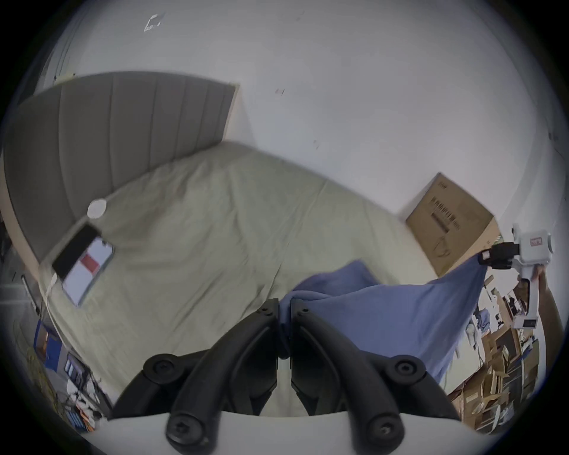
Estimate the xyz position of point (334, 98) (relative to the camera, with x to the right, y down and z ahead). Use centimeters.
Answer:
(29.6, -76.7, 77.7)

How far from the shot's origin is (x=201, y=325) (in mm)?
222

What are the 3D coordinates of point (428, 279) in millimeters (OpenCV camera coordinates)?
(702, 249, 604)

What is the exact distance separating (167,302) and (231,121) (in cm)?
110.7

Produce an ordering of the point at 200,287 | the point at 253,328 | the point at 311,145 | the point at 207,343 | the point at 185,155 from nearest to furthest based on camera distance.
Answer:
the point at 253,328, the point at 207,343, the point at 200,287, the point at 185,155, the point at 311,145

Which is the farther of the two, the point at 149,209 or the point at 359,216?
the point at 359,216

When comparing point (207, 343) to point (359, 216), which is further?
point (359, 216)

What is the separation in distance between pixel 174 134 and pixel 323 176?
87.6 centimetres

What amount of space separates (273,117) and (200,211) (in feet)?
2.696

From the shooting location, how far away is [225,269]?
31.8 cm

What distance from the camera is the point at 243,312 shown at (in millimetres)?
267

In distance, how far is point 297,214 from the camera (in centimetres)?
57.2

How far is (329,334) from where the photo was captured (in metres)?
0.066

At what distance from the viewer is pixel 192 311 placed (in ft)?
0.762

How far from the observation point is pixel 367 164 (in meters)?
0.982

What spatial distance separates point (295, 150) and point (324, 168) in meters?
0.224

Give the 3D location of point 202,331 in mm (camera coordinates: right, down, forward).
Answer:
(-131, 165, 215)

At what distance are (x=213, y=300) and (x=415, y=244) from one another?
1.140 meters

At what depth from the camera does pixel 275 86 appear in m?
0.779

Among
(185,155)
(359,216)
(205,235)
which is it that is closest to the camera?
(205,235)

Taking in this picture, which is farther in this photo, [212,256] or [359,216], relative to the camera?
[359,216]

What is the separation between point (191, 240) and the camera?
33.4 centimetres
